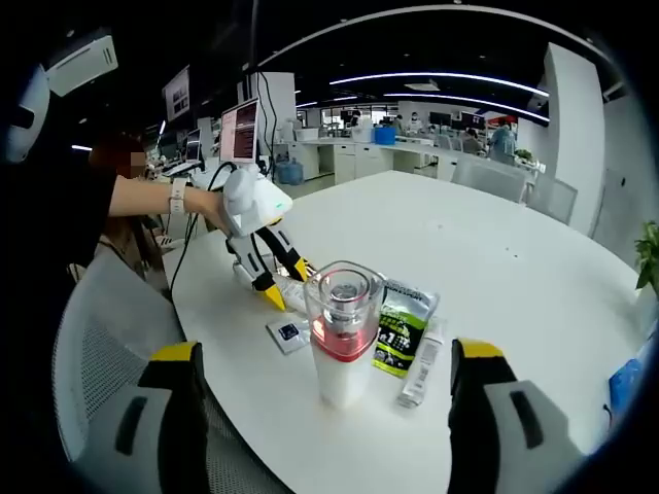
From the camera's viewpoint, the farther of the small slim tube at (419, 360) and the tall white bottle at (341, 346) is the small slim tube.
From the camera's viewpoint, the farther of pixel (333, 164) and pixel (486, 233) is pixel (333, 164).
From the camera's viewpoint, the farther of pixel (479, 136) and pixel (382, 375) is pixel (479, 136).
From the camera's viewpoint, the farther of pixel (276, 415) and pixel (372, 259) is pixel (372, 259).
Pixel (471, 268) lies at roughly 363 millimetres from the camera.
